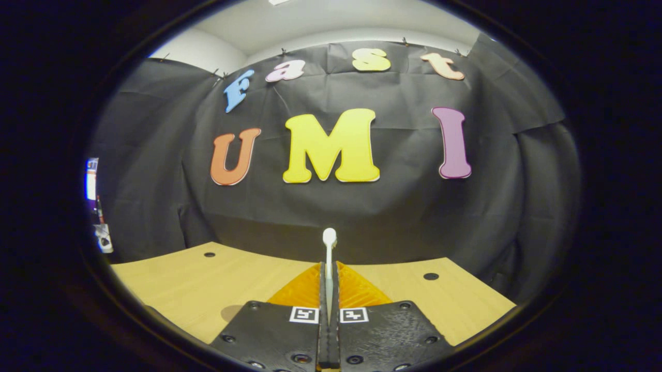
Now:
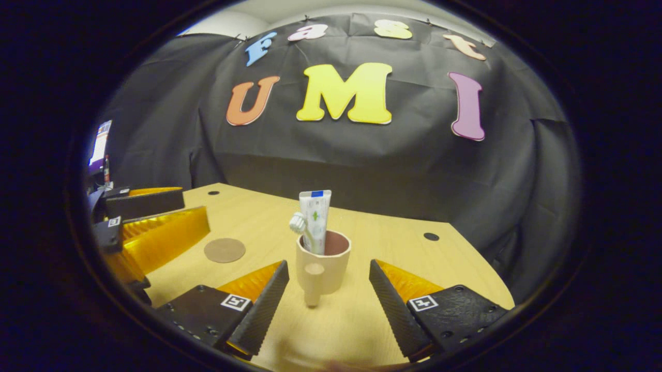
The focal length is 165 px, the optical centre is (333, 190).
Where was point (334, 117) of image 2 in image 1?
[321, 178]
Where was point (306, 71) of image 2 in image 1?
[287, 123]
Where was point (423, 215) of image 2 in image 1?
[420, 256]
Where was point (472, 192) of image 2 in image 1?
[465, 226]
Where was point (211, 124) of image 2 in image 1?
[196, 181]
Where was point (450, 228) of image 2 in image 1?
[448, 262]
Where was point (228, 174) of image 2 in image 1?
[219, 232]
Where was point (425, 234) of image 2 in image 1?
[424, 276]
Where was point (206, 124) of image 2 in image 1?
[191, 179]
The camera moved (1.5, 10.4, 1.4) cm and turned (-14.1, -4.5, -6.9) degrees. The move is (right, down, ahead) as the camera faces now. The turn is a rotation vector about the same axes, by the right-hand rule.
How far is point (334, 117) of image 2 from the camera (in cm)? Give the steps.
Match in image 1: (321, 178)
Lens distortion: too large to triangulate
Depth ≈ 54.2 cm
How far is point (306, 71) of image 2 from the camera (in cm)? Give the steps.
Match in image 1: (287, 123)
Lens distortion: too large to triangulate
Depth ≈ 52.7 cm
